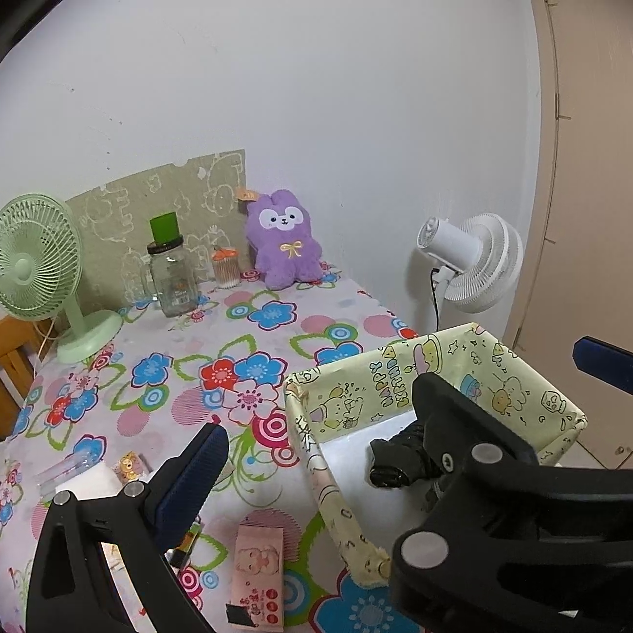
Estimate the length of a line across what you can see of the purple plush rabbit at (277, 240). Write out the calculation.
Real size ≈ 11.7 cm
Edges: (254, 247), (311, 231)
Size in the image = √((311 − 254)² + (247 − 231)²) = 59 px
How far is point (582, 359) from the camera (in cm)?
12.4
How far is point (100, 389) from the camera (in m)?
0.330
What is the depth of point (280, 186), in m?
0.592
